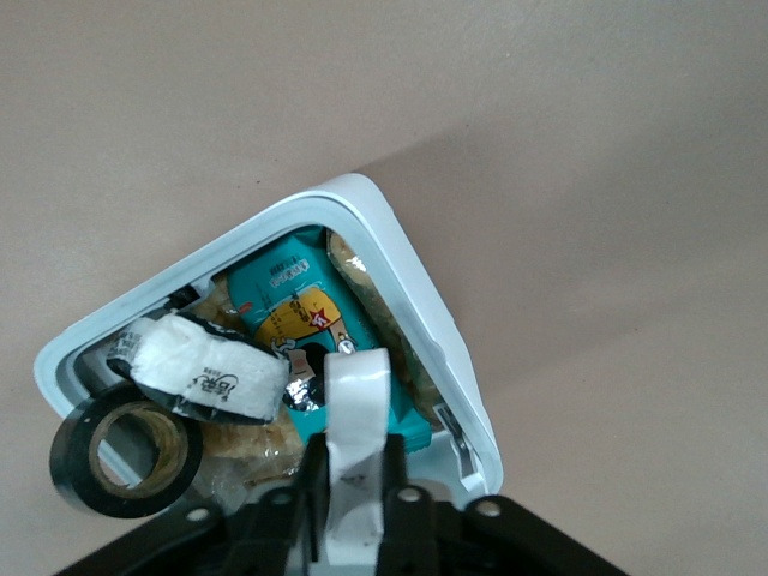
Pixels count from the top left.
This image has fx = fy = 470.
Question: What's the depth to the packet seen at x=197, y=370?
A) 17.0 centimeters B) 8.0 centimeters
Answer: A)

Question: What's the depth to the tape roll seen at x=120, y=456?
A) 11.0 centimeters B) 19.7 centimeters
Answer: B)

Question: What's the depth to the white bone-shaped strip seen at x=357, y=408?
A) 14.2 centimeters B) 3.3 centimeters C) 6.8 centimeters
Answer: A)

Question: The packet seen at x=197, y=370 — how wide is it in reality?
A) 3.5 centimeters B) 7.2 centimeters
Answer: A)

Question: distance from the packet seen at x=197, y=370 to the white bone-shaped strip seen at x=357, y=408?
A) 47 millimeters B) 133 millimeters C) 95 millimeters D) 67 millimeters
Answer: D)

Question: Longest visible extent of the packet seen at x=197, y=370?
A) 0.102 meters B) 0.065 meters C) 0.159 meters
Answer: B)

